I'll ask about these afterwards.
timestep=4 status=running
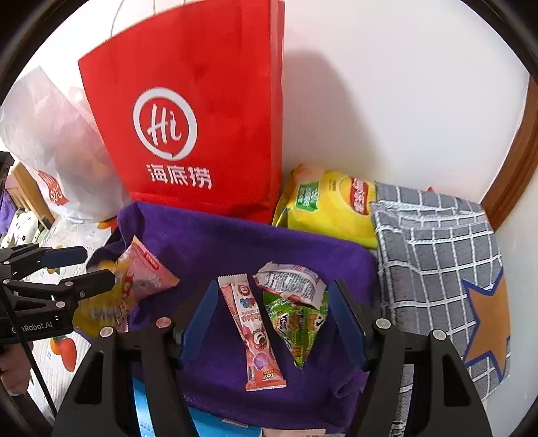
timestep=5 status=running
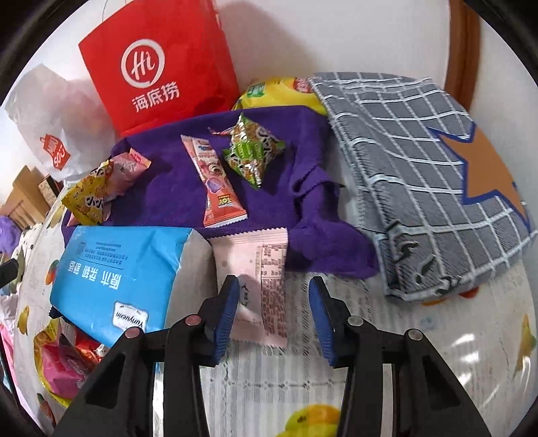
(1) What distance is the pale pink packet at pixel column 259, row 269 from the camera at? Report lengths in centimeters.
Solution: 12.2
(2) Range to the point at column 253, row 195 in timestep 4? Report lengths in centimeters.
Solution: 21.9
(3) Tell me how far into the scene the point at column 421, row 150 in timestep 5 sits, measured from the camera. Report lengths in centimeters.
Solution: 18.0
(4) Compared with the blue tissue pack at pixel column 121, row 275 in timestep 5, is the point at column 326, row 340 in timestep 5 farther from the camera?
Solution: no
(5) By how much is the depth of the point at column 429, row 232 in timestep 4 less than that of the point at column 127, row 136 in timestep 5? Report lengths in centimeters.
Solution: 5.3
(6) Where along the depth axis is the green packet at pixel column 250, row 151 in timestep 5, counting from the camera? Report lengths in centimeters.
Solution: 17.3
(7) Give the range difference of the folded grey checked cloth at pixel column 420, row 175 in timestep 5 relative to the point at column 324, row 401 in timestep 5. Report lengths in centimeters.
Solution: 6.1
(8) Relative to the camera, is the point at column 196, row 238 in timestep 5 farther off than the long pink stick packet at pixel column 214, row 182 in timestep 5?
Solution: no
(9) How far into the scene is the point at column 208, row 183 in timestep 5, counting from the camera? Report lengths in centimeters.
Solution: 17.7
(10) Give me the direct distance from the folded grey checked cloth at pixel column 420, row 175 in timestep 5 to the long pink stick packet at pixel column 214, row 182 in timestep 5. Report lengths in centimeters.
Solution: 19.5
